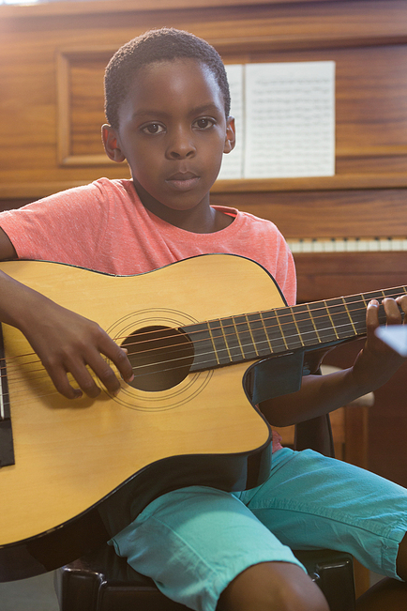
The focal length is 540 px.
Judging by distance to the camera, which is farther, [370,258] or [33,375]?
[370,258]

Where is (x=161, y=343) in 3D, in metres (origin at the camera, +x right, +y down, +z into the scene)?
(-0.07, 0.06, 0.90)

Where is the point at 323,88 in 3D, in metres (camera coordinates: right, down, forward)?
(0.45, -0.81, 2.00)

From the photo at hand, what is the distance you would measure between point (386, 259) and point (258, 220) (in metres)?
0.79

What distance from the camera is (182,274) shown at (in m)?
0.96

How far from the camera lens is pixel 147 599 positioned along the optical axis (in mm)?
754

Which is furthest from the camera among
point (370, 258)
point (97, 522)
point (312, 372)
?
point (370, 258)

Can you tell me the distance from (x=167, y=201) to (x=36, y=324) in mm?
407

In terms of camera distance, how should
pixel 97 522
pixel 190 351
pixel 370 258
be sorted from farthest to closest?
pixel 370 258 → pixel 190 351 → pixel 97 522

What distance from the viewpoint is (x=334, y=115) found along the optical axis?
2000 mm

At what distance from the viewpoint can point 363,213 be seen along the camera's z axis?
1.90 meters

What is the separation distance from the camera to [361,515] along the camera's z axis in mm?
856

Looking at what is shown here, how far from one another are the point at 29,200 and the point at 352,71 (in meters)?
1.31

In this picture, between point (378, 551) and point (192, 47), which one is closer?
point (378, 551)

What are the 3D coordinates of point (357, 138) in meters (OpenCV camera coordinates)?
(0.58, -0.62, 1.99)

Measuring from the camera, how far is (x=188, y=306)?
923 mm

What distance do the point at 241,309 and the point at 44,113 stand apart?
1.59 m

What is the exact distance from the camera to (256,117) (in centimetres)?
205

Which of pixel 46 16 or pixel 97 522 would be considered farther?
pixel 46 16

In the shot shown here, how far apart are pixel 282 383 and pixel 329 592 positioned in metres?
0.33

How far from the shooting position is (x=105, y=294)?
3.04ft

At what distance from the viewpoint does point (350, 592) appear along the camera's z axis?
80cm

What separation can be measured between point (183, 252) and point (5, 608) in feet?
4.05
